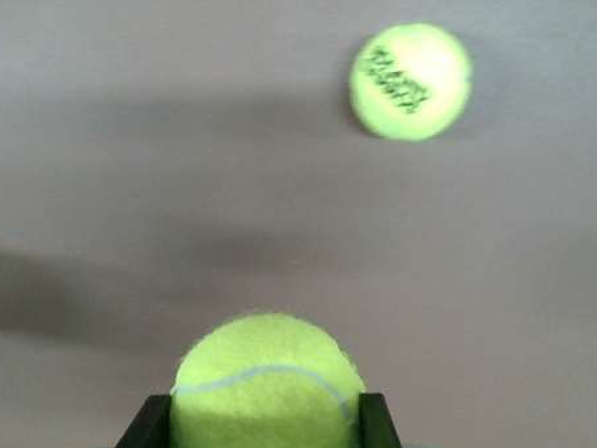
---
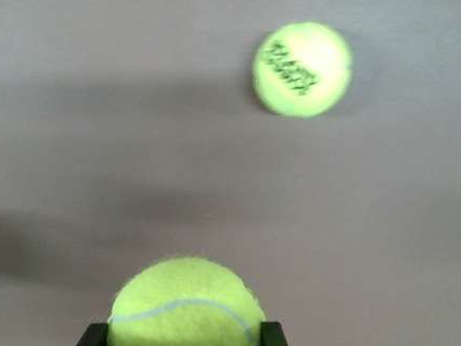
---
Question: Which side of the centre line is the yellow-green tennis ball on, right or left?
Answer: Right

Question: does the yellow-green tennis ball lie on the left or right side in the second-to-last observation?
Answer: Right

